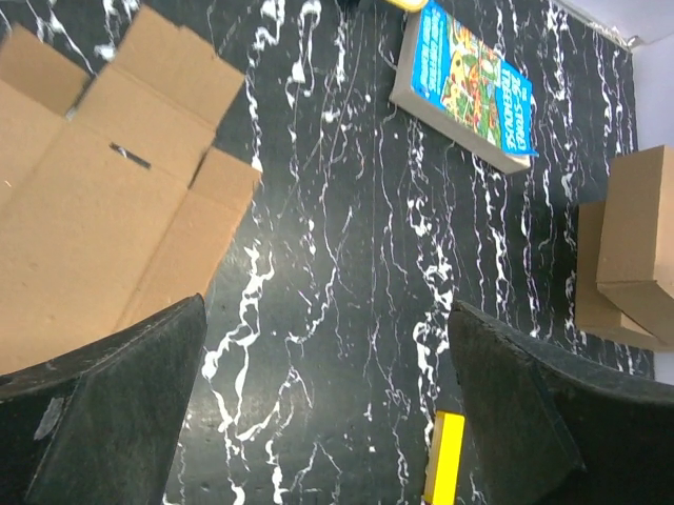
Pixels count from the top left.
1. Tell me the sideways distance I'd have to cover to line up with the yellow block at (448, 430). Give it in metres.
Estimate: 0.123 m right.
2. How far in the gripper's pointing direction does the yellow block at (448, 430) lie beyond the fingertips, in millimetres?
Around 52 mm forward.
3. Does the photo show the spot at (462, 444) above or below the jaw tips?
The spot at (462, 444) appears below the jaw tips in the photo.
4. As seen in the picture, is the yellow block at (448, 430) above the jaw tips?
No.
